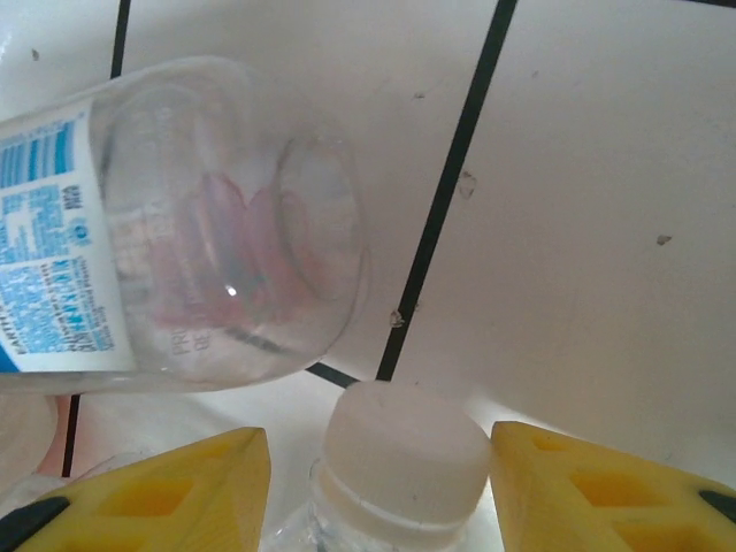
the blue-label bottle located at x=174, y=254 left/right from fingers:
left by 1.2 inches
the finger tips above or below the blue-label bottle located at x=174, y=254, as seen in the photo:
below
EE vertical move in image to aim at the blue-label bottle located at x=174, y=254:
up
